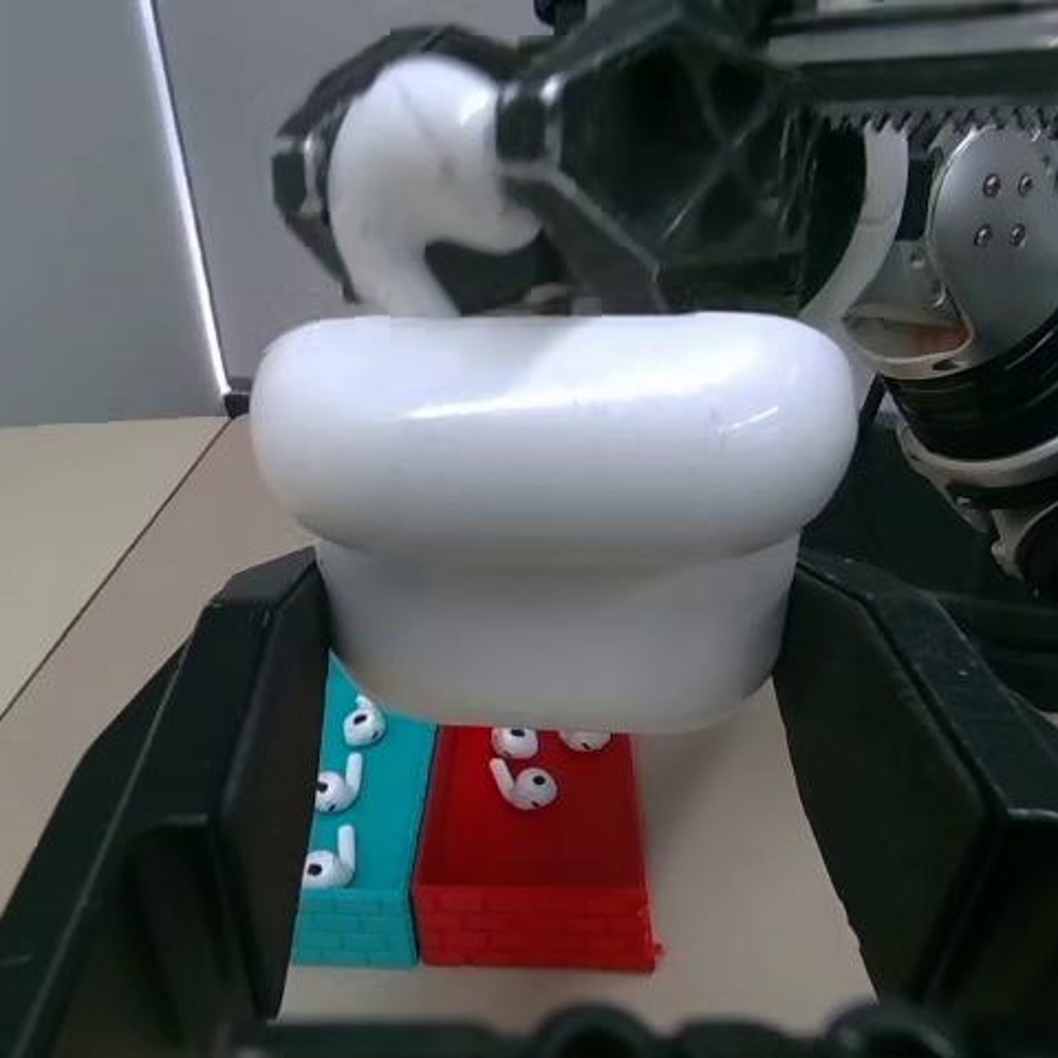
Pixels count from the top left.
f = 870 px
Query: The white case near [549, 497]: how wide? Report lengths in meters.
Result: 0.044 meters.
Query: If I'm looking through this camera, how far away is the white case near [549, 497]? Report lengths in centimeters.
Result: 7.1 centimeters.
